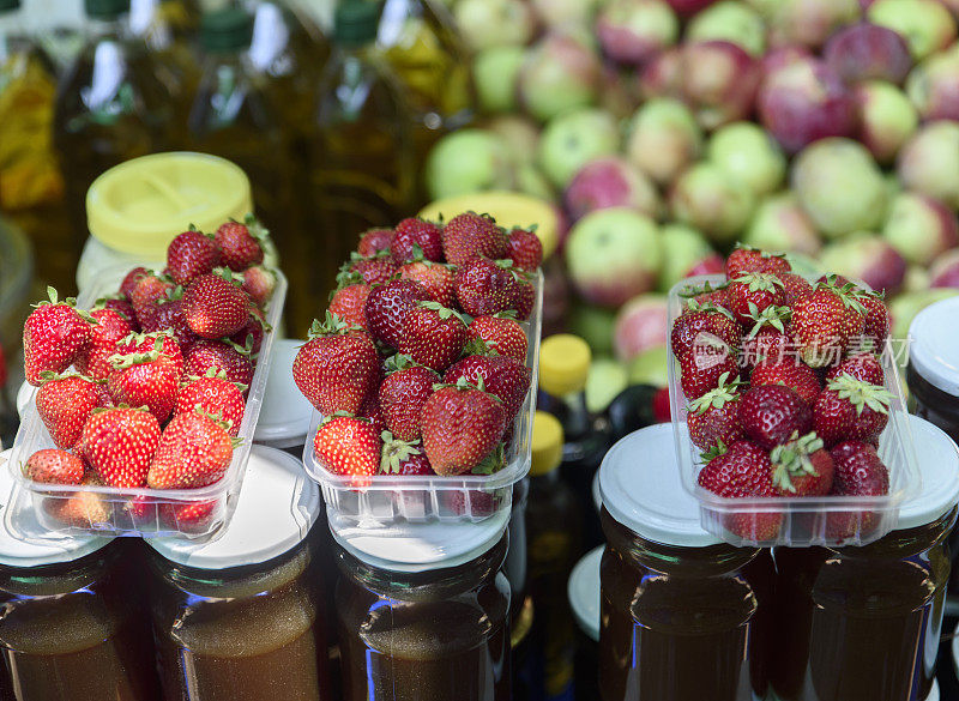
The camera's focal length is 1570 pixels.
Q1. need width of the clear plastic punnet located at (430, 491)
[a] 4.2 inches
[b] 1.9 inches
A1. a

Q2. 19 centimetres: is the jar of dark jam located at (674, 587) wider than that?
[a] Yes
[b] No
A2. b

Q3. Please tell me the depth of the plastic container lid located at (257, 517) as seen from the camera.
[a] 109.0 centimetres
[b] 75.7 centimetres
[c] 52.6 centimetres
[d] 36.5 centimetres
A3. b

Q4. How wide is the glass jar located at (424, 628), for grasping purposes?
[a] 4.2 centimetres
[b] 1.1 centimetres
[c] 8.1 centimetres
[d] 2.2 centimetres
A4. c

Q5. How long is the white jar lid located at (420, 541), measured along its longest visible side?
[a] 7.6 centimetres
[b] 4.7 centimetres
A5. a

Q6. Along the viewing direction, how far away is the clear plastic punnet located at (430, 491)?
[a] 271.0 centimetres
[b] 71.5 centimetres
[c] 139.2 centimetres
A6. b

